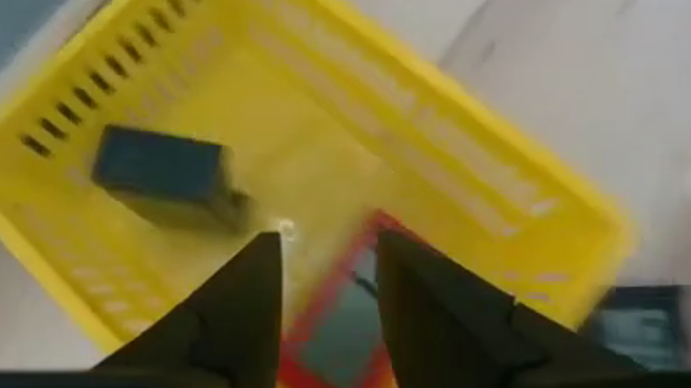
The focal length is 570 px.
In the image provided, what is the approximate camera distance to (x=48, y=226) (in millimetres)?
158

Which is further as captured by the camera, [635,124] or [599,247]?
[635,124]

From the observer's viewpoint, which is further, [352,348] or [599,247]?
[352,348]

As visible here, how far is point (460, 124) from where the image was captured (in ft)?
0.535

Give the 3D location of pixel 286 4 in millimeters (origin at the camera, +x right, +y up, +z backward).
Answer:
(-19, 60, -174)

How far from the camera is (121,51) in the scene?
0.170 metres

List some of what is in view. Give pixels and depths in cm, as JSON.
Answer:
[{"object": "red block", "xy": [336, 338], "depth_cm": 18.5}]

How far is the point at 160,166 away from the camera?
13.9cm

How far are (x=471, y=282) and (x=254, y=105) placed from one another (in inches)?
5.70

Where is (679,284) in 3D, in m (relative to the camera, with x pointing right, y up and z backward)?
(0.111, -0.030, -0.204)

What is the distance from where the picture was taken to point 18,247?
0.139 m

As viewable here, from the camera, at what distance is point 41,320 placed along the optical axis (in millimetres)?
191

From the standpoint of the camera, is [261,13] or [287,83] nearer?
[261,13]

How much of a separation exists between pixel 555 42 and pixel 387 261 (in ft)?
0.529

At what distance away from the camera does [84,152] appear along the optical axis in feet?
0.601

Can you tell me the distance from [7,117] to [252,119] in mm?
85

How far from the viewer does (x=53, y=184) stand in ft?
0.587
